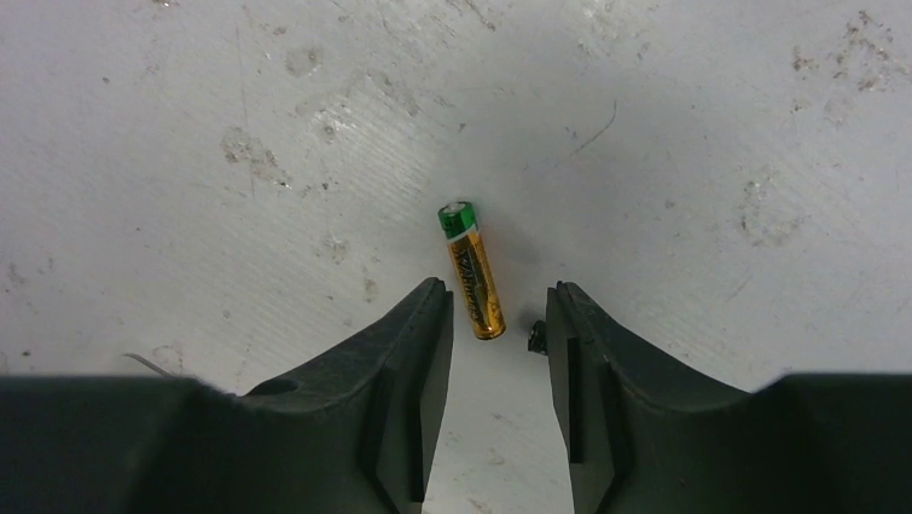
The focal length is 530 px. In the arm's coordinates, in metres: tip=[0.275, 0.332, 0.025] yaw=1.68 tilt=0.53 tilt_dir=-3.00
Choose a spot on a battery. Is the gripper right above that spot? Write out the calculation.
Battery: at (457, 217)
Where the gripper would land: (499, 266)
Gap right in the image: about -0.012 m
Gap up in the image: about 0.018 m
Image right, in the arm's axes = (cos(yaw), sin(yaw)) = (cos(1.68), sin(1.68)) = (-0.109, 0.994)
Image up, in the arm's axes = (-sin(yaw), cos(yaw)) = (-0.994, -0.109)
Move = gap right * image right + gap up * image up = -0.012 * (-0.109, 0.994) + 0.018 * (-0.994, -0.109) = (-0.017, -0.014) m
Goal = tip + move = (0.275, 0.332) + (-0.017, -0.014) = (0.258, 0.318) m
Length of the move = sqrt((-0.017)^2 + (-0.014)^2) = 0.022 m
Lined up (within 0.02 m)? 0.022 >= 0.02, so no
